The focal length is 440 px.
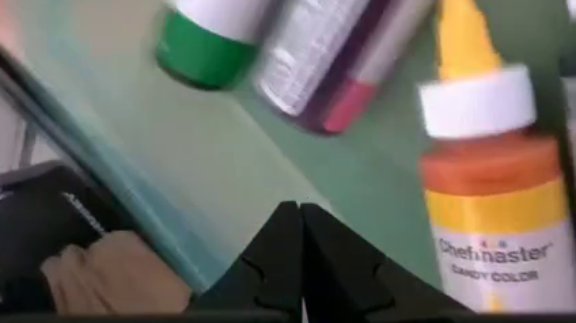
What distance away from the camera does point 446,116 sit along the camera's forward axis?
115mm

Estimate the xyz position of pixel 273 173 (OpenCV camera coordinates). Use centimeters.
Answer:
(-0.6, 0.5, 18.3)

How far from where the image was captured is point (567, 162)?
0.426 ft

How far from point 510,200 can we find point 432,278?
0.201 ft

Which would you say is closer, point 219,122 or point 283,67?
point 283,67

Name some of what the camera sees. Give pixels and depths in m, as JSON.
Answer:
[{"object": "orange bottle", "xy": [504, 209], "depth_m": 0.110}]

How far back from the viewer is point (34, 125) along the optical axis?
0.858 feet

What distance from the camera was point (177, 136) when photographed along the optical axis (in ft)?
0.67

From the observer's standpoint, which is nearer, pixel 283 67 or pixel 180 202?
pixel 283 67

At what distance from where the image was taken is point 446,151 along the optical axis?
11.7cm

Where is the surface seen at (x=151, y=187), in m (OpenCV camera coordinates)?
(-0.070, 0.013, 0.223)

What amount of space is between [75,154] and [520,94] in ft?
0.75

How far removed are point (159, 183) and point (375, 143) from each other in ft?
0.38

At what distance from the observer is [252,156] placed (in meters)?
0.19

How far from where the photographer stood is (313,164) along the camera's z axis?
0.17 metres

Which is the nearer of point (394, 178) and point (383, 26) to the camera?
point (383, 26)

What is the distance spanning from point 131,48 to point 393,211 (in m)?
0.14

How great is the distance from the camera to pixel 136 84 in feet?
0.69
